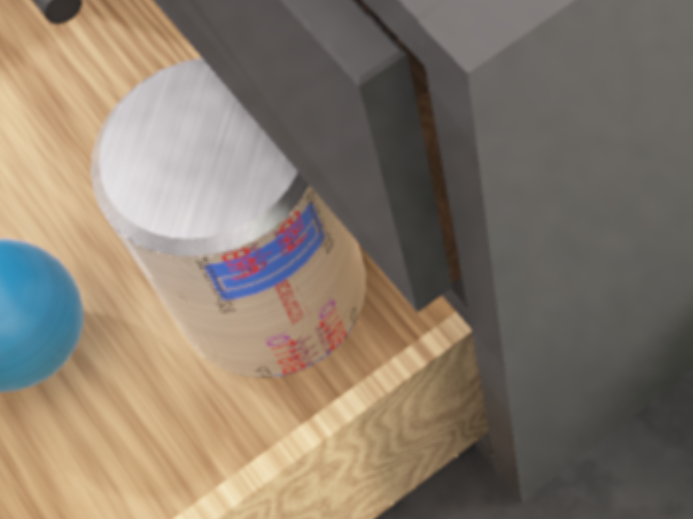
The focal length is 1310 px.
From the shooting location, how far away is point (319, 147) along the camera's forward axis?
336 mm

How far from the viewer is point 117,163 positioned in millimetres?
420

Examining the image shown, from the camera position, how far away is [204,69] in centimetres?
43.1

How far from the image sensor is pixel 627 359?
1.410 ft

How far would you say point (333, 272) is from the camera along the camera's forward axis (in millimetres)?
458

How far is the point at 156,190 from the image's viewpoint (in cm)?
41.3

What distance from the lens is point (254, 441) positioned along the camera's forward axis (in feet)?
1.603
